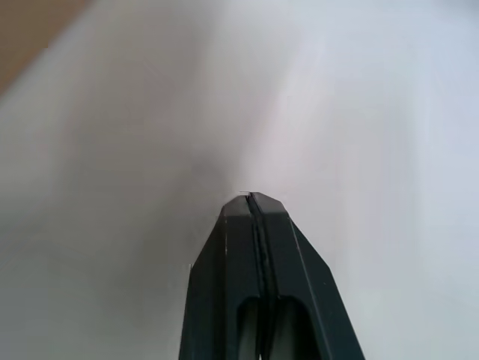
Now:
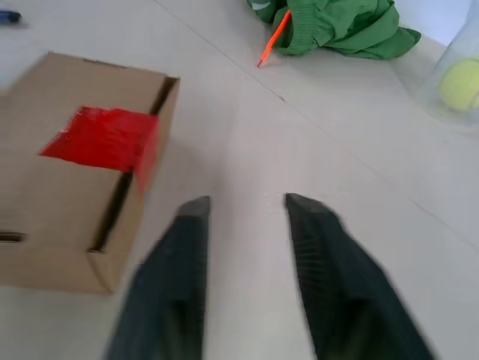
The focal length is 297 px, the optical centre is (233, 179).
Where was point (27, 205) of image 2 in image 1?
out of view
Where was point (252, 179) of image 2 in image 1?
[266, 75]
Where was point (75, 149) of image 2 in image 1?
out of view
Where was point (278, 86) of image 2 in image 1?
out of view
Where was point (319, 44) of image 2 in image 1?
out of view
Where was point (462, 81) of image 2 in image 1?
out of view
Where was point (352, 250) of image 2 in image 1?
on the gripper
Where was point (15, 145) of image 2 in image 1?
out of view
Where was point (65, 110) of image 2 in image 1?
out of view
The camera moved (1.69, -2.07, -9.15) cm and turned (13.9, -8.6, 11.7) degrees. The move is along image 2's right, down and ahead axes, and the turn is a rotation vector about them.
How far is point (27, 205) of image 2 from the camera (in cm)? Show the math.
In image 1: out of view, so can't triangulate
Depth ≈ 14.2 cm
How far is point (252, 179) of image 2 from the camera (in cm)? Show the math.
In image 1: (266, 75)
Lens distortion: small
Corrected for the turn = (266, 75) rotated by (-13.9, 8.6, -11.7) degrees = (295, 140)
Disparity in x = 295 − 252 = 43 px
Pixels from centre = 295 − 233 = 62 px
Depth = (focal length × move right − pixels from centre × move ahead) ÷ disparity = (297 × 1.69 − 62 × (-9.15)) ÷ 43 = (501.93 − (-567.3)) ÷ 43 = 1069.23 ÷ 43 = 24.9 cm
